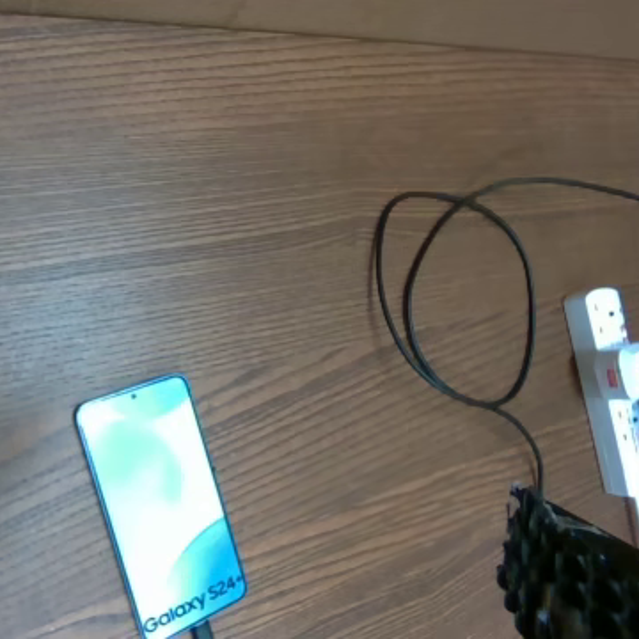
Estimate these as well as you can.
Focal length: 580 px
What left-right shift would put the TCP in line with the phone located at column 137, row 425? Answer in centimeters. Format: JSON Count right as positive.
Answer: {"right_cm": -6.4}
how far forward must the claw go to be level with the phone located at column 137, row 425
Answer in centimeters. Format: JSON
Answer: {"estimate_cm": 22.9}
